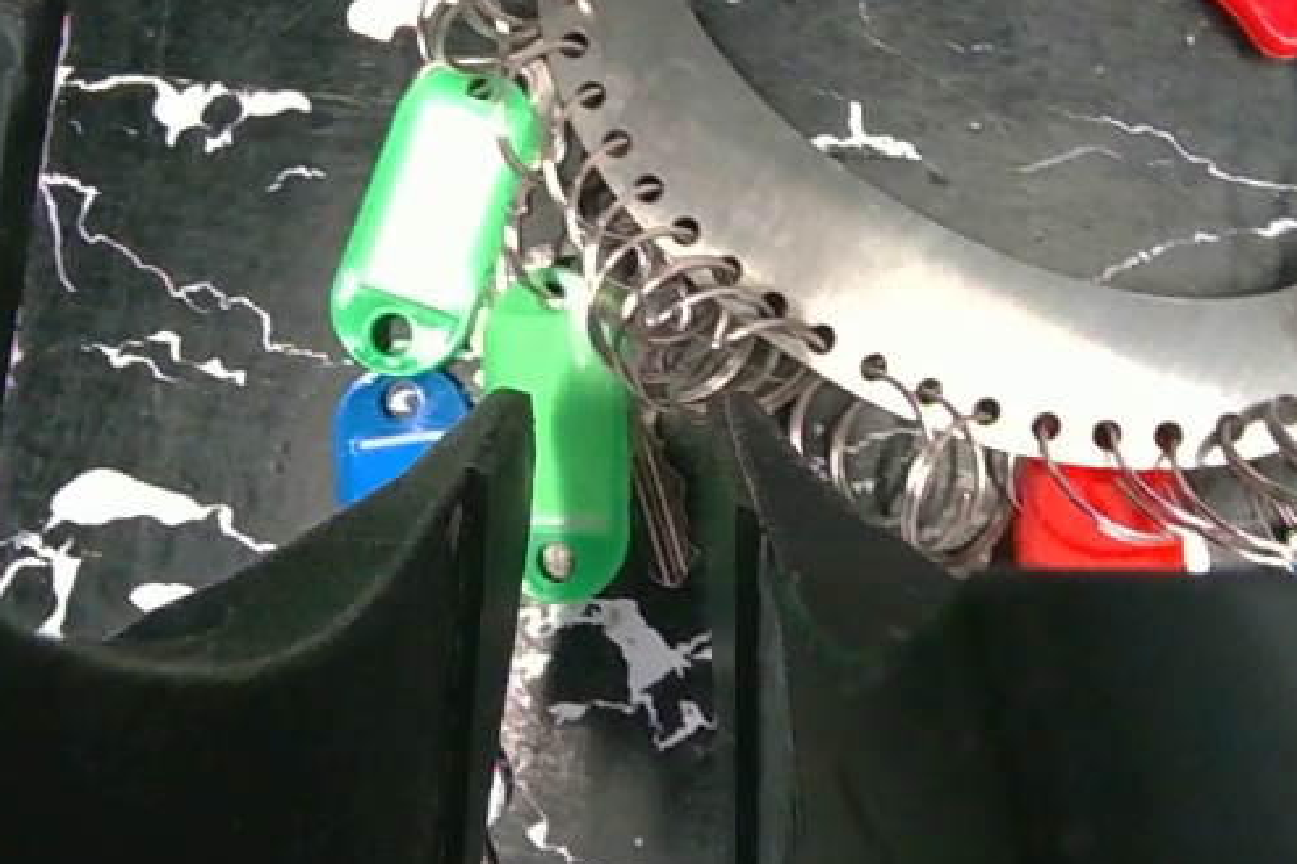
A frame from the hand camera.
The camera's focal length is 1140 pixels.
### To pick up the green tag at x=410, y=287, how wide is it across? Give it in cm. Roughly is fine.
2 cm

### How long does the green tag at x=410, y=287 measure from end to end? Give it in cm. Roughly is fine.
5 cm

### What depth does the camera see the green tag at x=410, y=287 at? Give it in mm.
168 mm

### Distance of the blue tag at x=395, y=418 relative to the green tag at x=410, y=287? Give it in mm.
21 mm

